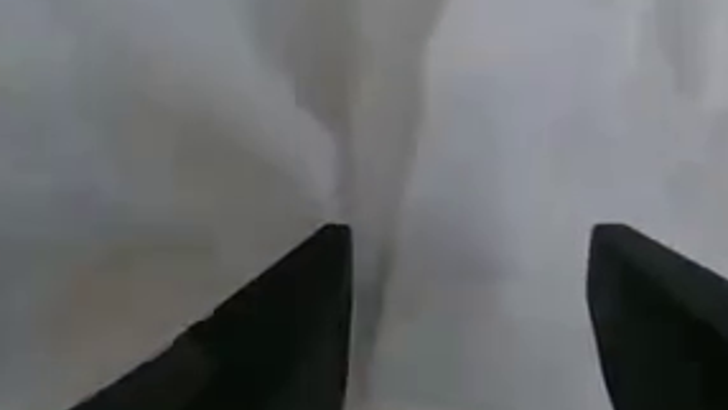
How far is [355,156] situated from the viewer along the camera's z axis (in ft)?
0.564

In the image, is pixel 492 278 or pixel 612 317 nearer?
pixel 612 317

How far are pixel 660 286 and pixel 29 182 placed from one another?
0.391 feet

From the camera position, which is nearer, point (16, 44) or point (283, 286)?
point (283, 286)

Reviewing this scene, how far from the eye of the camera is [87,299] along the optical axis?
0.523 ft

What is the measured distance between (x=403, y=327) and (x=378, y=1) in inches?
2.74

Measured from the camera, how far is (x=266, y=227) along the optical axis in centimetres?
16.7

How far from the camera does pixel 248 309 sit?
0.264 feet

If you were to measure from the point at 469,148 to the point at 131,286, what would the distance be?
72 mm

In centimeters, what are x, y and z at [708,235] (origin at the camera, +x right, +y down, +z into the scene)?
(7.8, 0.7, 18.4)

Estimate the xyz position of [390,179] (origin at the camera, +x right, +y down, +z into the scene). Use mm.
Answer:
(6, -5, 171)

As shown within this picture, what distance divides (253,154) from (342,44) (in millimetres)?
31

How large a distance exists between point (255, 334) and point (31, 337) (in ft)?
0.312

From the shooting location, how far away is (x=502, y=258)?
17.3 cm

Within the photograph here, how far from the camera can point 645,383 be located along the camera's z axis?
0.089 m

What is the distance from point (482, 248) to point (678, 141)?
5.6cm

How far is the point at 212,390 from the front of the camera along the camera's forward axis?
0.066 m

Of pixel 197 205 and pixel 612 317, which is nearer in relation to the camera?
pixel 612 317

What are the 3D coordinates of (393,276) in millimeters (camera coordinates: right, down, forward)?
(6, 14, 169)

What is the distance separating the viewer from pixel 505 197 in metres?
0.174

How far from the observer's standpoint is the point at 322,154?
17.1 cm
